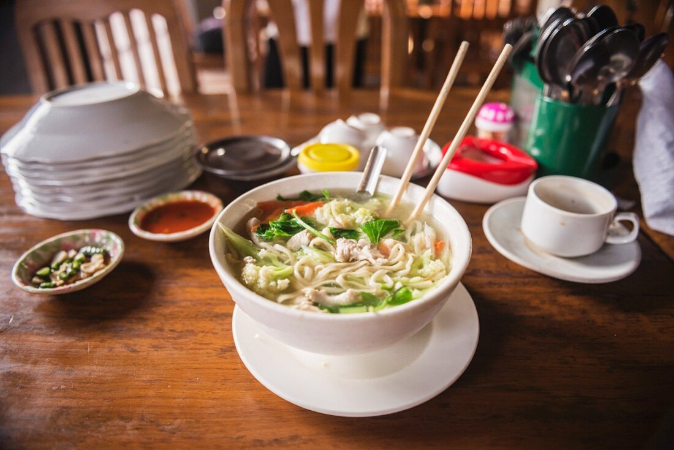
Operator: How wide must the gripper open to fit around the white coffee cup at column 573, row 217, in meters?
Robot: 0.075
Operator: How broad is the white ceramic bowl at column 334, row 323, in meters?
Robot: 0.158
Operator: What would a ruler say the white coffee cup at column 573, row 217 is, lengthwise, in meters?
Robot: 0.109
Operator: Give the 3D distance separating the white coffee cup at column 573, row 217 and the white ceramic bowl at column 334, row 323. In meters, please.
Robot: 0.269
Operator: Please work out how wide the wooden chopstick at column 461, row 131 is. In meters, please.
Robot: 0.006
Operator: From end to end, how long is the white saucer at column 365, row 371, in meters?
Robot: 0.155
